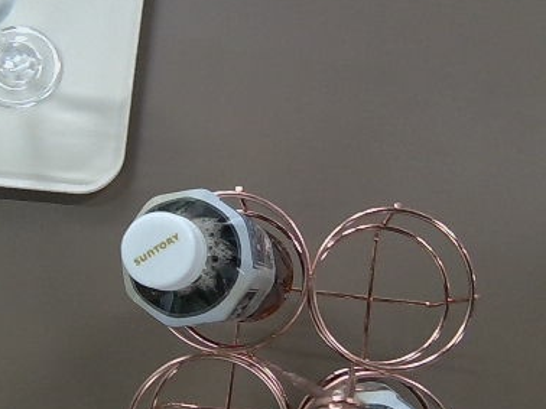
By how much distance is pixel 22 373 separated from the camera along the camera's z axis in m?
0.508

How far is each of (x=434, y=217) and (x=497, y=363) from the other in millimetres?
129

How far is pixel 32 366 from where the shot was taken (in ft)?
1.672

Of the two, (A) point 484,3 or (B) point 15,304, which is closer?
(B) point 15,304

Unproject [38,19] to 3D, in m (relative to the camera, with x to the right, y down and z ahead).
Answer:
(-0.197, -0.155, 0.574)

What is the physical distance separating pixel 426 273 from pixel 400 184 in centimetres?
7.8

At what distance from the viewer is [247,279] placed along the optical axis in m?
0.311

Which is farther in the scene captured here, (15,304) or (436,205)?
(436,205)

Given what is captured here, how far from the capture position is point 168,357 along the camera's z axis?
1.704 feet

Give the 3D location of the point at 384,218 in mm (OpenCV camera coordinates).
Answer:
(93, 12, 557)

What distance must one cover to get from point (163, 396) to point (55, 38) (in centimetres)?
30.9

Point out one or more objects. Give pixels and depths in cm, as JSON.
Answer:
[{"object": "capped tea", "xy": [176, 252], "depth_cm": 29.2}, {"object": "cream plate", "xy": [39, 143], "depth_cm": 54.8}]

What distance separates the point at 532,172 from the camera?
1.892 feet

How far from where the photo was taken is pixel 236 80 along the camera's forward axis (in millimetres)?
577

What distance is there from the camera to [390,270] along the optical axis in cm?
54.8

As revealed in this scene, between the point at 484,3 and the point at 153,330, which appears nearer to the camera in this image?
the point at 153,330

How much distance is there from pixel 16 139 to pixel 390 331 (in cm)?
34.0

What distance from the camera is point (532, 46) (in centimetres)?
60.4
